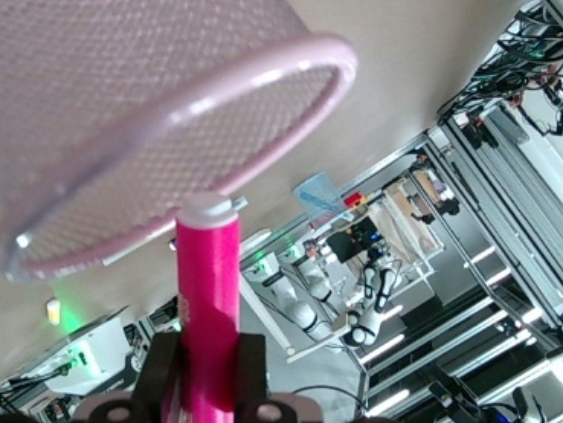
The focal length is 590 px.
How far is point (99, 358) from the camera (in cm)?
126.6
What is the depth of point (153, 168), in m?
0.174
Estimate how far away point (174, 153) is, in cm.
17.6
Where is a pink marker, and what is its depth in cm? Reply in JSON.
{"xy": [206, 222], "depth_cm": 13.4}
